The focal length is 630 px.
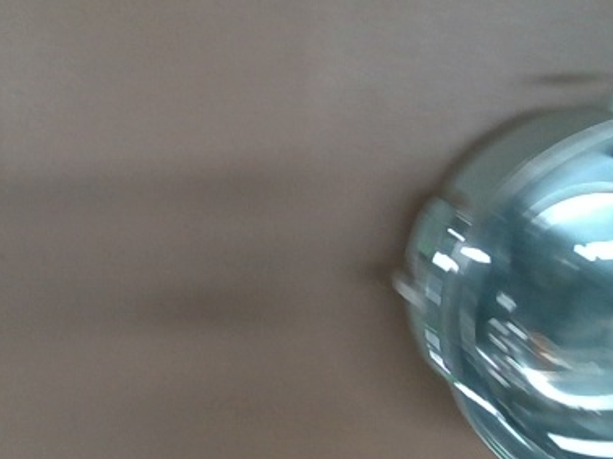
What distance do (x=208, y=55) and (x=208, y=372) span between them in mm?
259

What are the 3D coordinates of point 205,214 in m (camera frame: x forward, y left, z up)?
(0.503, 0.082, 0.011)

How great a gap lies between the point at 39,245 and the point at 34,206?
3.4cm

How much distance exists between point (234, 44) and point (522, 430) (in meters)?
0.342

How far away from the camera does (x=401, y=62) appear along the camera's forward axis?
1.537 feet

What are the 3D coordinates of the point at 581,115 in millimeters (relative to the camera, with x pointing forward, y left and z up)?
(453, -189, 78)

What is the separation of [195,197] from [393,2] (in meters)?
0.206

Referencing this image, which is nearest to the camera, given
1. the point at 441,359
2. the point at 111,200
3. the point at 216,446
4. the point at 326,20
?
the point at 441,359

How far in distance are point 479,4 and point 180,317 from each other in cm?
33.0

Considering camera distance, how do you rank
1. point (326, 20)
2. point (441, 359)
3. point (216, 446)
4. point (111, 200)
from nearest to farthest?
point (441, 359) < point (326, 20) < point (111, 200) < point (216, 446)

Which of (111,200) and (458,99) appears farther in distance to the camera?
(111,200)

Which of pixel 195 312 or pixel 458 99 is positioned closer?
pixel 458 99

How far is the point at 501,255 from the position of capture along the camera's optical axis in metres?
0.427

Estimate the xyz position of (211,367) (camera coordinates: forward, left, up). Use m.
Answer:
(0.528, 0.082, -0.118)

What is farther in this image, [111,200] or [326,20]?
[111,200]

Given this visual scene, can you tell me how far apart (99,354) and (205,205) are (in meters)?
0.167

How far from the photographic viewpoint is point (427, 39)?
0.464m

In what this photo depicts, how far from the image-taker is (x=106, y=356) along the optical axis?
0.535 meters

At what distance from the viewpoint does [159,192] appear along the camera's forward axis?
0.503 meters

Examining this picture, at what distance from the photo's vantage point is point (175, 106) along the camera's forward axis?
0.488 m

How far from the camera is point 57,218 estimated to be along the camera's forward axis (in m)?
0.513

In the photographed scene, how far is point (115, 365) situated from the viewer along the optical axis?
53.6 centimetres

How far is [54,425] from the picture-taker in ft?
1.815
